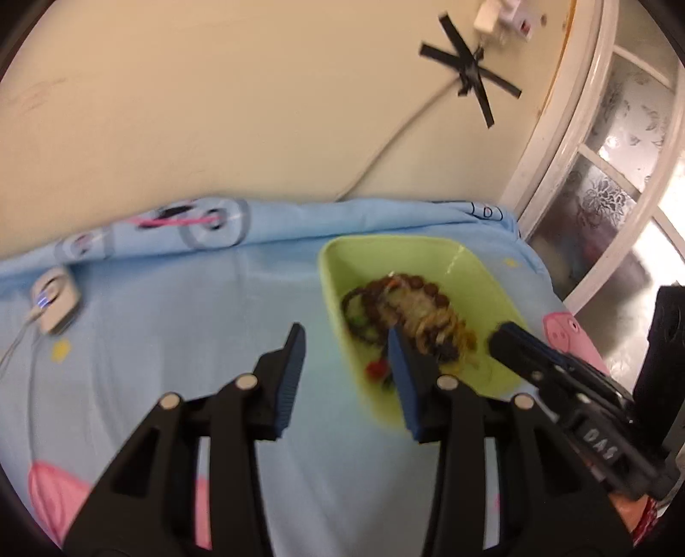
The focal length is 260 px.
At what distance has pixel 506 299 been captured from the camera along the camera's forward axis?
0.224 meters

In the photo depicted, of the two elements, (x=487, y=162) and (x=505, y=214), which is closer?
(x=487, y=162)

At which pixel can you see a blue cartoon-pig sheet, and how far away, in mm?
(192, 308), 202 mm

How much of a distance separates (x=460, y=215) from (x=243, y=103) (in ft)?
1.134

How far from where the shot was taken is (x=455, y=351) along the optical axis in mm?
218

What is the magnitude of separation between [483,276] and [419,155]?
185 millimetres

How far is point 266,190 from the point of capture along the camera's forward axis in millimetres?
275

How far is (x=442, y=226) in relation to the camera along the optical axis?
1.219ft

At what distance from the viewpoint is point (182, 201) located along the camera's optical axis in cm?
22.3

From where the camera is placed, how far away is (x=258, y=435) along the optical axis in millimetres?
65

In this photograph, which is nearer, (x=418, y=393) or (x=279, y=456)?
(x=418, y=393)

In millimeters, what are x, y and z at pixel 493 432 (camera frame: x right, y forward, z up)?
(47, 63, -51)

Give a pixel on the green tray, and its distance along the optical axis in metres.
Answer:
(385, 241), 0.252 metres

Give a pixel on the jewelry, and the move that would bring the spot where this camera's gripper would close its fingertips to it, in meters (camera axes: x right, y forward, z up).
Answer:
(410,300), offset (0.065, 0.125, 0.007)

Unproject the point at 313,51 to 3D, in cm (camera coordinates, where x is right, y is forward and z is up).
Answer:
(-2.9, 18.1, 20.5)

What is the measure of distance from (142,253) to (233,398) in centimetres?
22.0

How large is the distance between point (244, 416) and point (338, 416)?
128 mm

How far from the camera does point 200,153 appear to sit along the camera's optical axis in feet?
0.689

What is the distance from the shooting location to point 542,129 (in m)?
0.354

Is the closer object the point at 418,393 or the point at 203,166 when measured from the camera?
the point at 418,393
